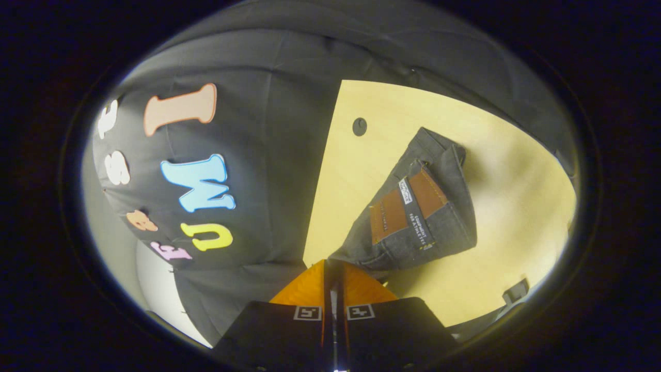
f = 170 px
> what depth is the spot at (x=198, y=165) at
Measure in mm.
503 mm
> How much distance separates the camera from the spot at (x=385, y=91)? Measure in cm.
34.4 cm
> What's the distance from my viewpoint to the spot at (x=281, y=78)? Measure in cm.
46.5 cm
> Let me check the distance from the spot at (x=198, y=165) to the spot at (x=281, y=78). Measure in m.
0.499 m
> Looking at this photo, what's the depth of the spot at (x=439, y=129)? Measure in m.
0.255 m
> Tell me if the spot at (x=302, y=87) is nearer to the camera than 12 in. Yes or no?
no
